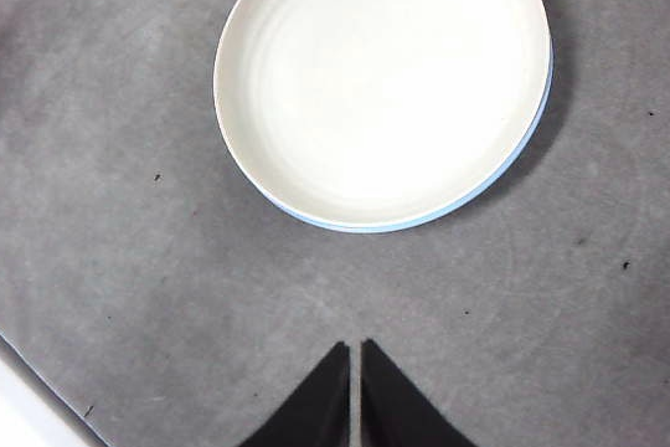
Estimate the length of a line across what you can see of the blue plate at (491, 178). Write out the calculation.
Actual size ≈ 20.7 cm
Edges: (212, 81), (550, 81)
Size in the image = 550 − 212 = 338 px
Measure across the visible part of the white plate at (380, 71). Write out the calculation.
Actual size ≈ 20.7 cm
Edges: (214, 81), (550, 81)
Size in the image = 550 − 214 = 336 px
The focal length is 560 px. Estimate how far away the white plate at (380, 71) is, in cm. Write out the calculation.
Distance = focal length × actual size ÷ size in the image = 560 × 20.7 ÷ 336 = 34.5 cm
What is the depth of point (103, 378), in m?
0.362
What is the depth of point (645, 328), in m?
0.281
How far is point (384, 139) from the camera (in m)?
0.344
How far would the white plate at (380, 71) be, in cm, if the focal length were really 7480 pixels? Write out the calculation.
Distance = focal length × actual size ÷ size in the image = 7480 × 20.7 ÷ 336 = 460.8 cm
